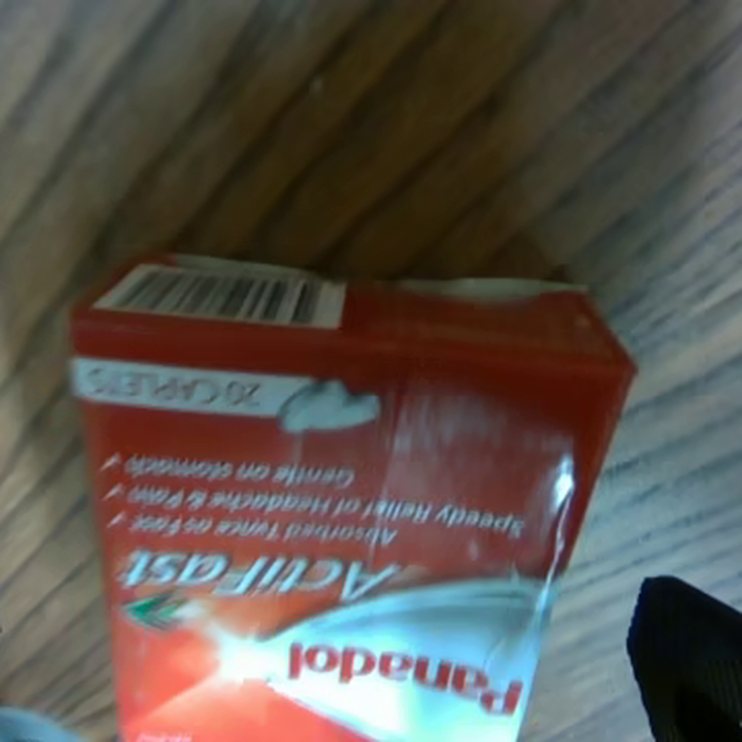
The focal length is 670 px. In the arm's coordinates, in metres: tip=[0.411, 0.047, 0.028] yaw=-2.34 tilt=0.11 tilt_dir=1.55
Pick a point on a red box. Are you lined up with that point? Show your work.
Red box: at (347, 431)
Spot straight below the gripper: (304, 590)
Offset right in the picture ≈ 0.005 m
Offset up in the picture ≈ 0.027 m
Picture right, in the arm's axes = (cos(yaw), sin(yaw)) = (cos(-2.34), sin(-2.34)) = (-0.696, -0.718)
Picture up, in the arm's axes = (-sin(yaw), cos(yaw)) = (0.718, -0.696)
Move = offset right × picture right + offset up × picture up = 0.005 × (-0.696, -0.718) + 0.027 × (0.718, -0.696) = (0.016, -0.022) m
Goal = tip + move = (0.411, 0.047) + (0.016, -0.022) = (0.427, 0.025) m
Distance to move = √(0.016² + (-0.022)²) = 0.027 m
Lined up (within 0.02 m)? 0.027 ≥ 0.02, so no
